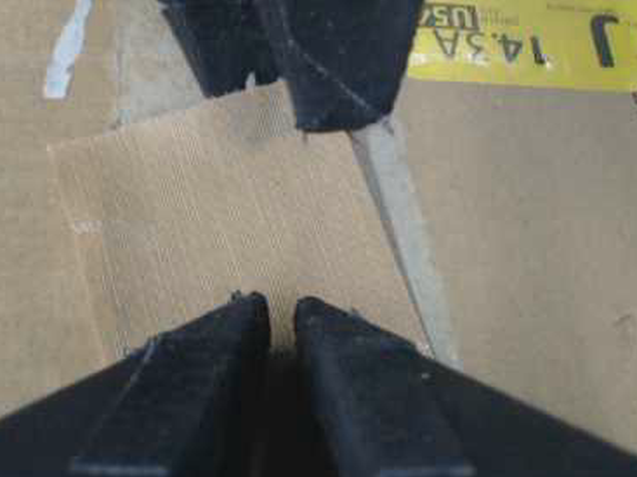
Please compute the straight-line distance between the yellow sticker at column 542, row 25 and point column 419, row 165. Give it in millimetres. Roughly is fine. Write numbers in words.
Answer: forty-six millimetres
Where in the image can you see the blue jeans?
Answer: not in this picture
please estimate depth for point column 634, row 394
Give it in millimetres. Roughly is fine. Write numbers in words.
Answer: one hundred seventy-six millimetres
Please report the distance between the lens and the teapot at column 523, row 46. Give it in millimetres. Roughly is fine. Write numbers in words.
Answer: teapot not found
